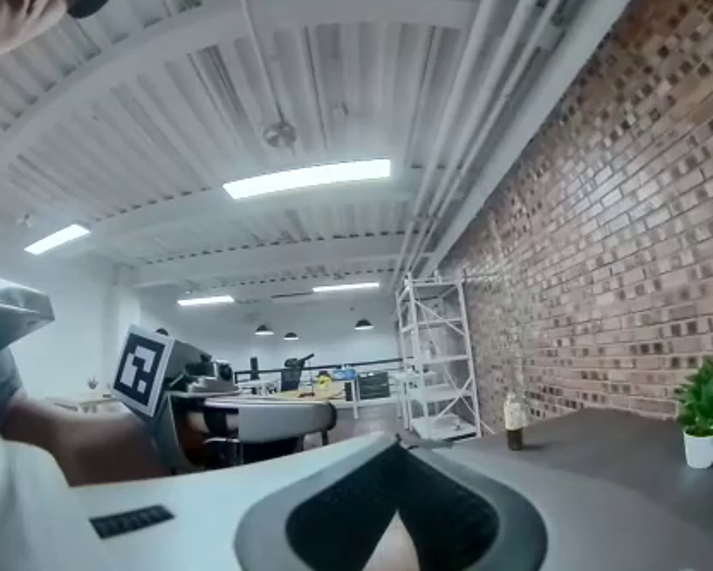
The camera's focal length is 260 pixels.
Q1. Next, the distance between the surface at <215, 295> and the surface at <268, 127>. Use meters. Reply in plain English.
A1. The estimated distance from the surface at <268, 127> to the surface at <215, 295> is 3.986 m.

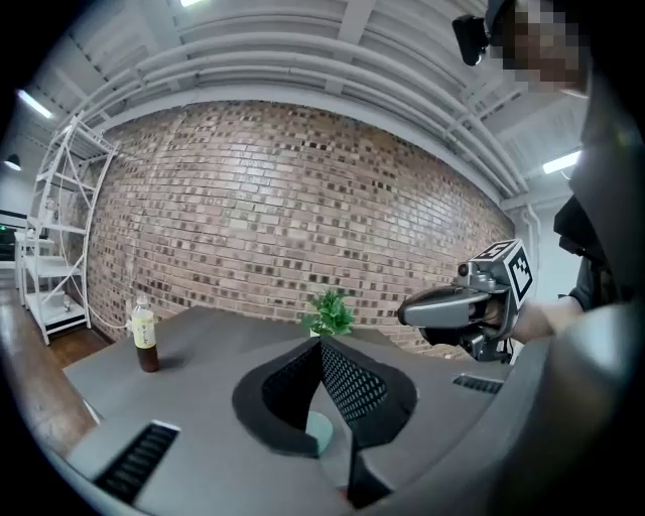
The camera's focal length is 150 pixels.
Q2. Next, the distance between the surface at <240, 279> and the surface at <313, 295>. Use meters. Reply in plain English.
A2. The estimated distance from the surface at <313, 295> to the surface at <240, 279> is 0.447 m.

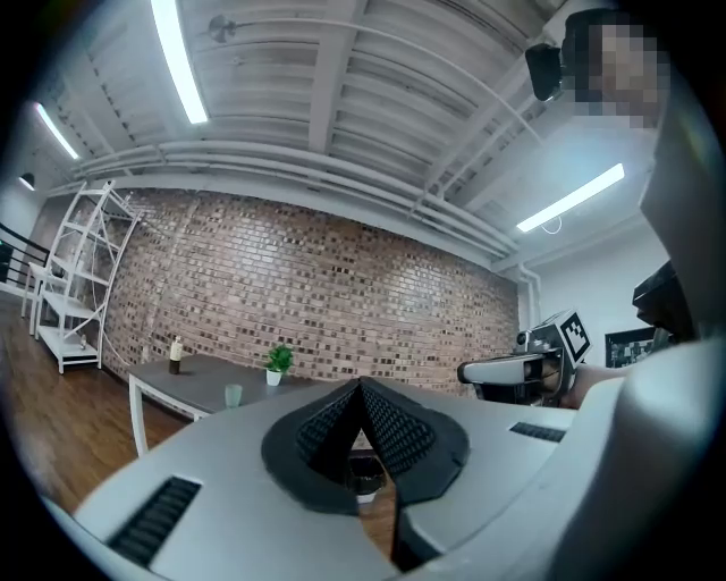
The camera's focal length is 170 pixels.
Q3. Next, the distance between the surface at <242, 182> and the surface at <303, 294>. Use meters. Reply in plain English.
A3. The estimated distance from the surface at <303, 294> to the surface at <242, 182> is 1.501 m.

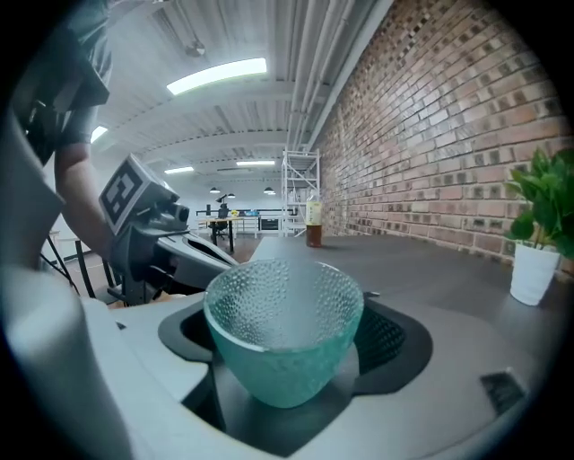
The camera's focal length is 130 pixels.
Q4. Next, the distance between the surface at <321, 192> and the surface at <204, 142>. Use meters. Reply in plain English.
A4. The estimated distance from the surface at <204, 142> to the surface at <321, 192> is 3.353 m.

